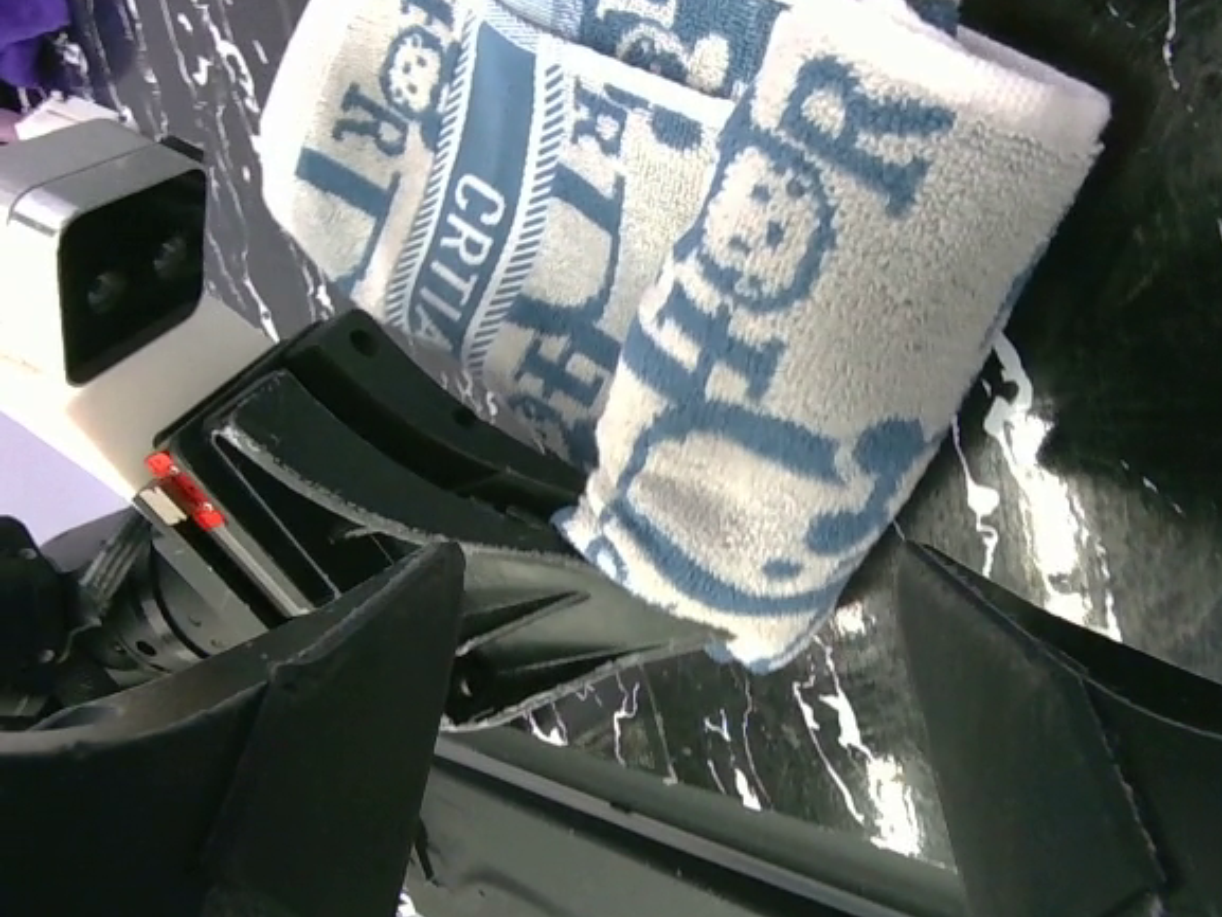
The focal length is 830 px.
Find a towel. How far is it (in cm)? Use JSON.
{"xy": [901, 166], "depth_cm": 12.4}
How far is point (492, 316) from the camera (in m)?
0.243
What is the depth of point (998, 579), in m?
0.179
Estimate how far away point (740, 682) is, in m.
0.247
